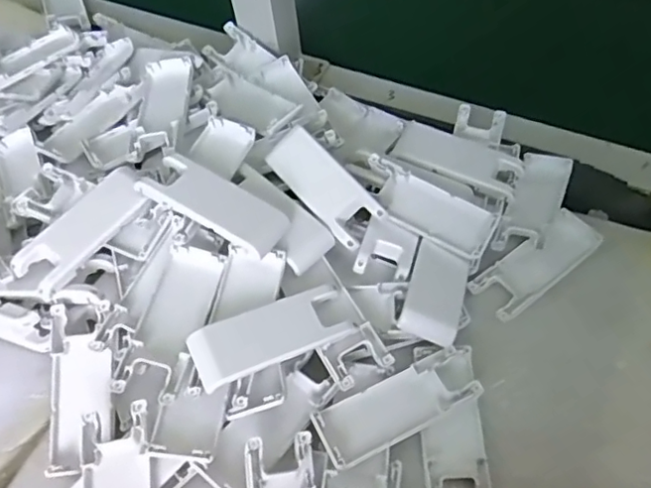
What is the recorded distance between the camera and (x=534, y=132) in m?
0.522

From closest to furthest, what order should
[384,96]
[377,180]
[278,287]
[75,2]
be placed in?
[278,287]
[377,180]
[384,96]
[75,2]

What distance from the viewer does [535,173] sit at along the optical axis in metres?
0.466

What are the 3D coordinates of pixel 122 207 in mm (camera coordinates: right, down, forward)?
(-139, -25, 415)

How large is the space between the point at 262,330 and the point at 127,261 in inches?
4.52

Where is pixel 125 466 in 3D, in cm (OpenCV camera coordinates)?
(-11.7, 13.0, 35.3)

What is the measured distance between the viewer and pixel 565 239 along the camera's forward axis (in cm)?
42.8

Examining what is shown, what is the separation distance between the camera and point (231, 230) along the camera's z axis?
396 mm

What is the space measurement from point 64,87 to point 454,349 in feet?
1.337

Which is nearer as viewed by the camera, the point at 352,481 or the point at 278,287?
the point at 352,481

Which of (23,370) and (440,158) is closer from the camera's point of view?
(23,370)

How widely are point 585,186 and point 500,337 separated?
153 mm

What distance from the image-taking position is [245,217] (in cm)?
40.0

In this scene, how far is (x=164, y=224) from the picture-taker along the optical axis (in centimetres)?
41.4

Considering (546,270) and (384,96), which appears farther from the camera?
(384,96)

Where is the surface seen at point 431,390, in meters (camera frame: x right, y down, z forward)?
(0.068, 0.094, 0.377)

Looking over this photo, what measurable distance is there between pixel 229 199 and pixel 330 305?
0.326 ft

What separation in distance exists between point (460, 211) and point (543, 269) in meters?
0.072

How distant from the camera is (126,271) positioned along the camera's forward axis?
41.9 cm

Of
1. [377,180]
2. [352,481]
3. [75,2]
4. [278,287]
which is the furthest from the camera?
[75,2]

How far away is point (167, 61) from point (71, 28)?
0.155 m

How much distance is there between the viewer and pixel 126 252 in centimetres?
41.6

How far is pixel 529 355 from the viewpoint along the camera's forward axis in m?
0.406
